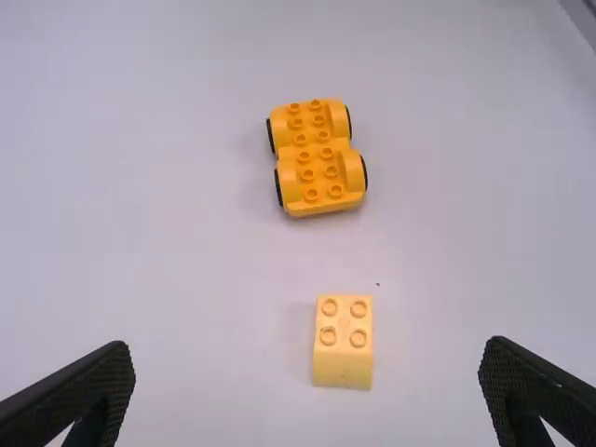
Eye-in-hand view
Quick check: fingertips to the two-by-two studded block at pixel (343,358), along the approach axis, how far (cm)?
About 7.3 cm
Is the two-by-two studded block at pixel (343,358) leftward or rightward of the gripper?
Right
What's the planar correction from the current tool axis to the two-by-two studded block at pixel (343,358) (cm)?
1.9 cm to the right, then 7.5 cm down
